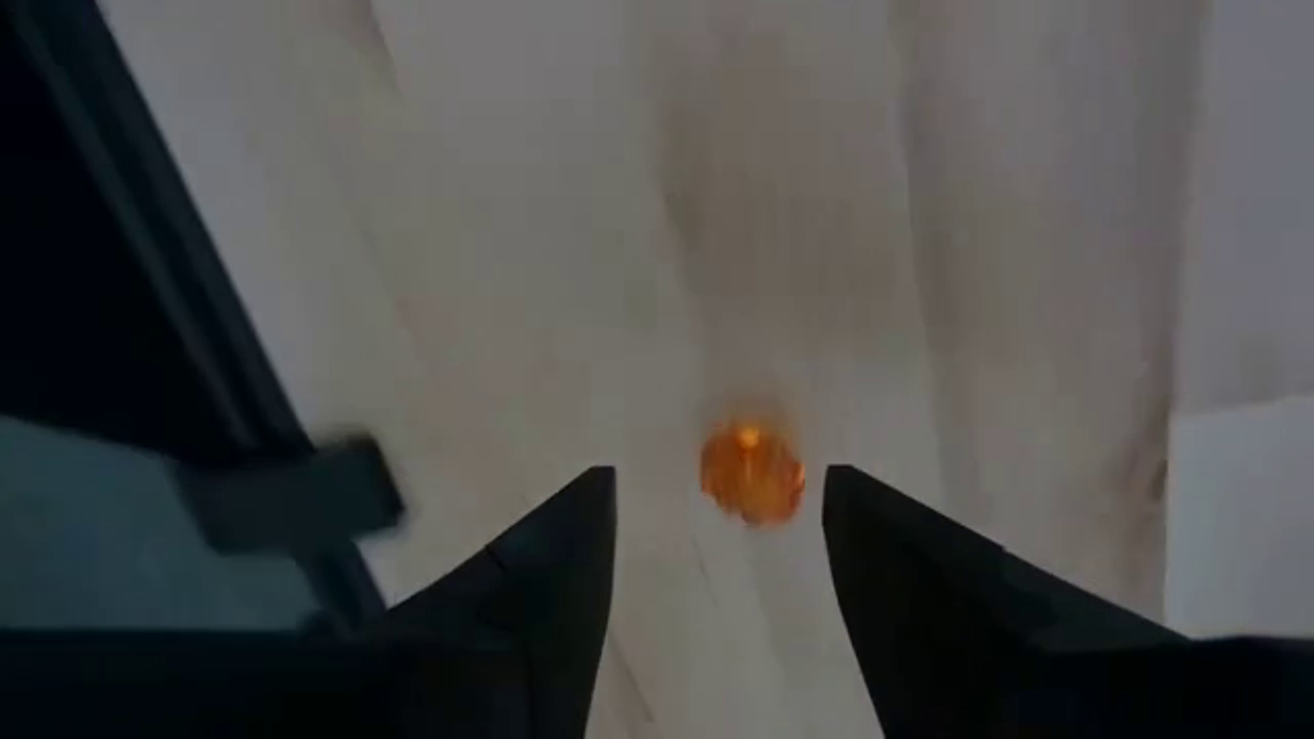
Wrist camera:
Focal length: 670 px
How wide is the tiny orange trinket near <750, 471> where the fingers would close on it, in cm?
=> About 2.3 centimetres, judging by the image.
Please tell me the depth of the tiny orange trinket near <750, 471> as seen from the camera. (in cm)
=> I'd say 14.7 centimetres.
